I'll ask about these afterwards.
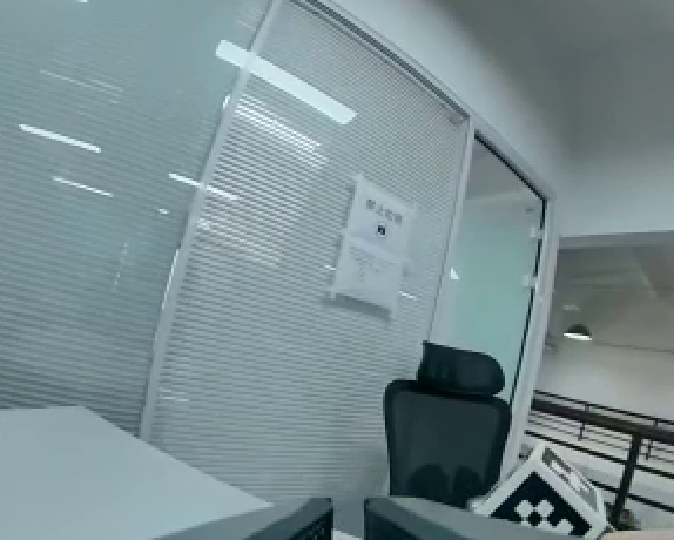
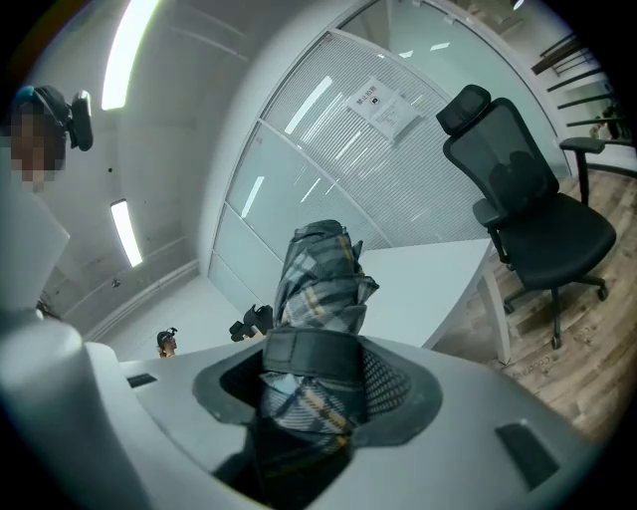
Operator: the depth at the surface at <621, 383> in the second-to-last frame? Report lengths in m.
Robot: 4.15 meters
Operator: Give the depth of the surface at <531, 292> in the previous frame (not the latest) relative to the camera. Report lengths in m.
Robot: 2.10 meters
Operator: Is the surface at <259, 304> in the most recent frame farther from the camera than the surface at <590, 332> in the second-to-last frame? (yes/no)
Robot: no
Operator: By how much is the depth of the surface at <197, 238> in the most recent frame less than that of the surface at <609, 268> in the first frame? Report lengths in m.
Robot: 1.71 meters
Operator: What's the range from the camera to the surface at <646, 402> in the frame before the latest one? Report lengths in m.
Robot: 3.74 meters
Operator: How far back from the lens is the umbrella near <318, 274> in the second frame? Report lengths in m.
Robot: 0.10 meters
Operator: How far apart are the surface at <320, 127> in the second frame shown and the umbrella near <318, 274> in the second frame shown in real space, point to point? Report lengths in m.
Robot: 1.36 meters
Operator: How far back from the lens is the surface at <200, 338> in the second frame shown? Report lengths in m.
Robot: 2.24 meters
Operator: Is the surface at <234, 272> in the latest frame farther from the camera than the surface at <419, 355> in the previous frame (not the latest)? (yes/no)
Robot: yes
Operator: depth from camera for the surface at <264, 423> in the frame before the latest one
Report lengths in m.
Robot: 1.12 meters
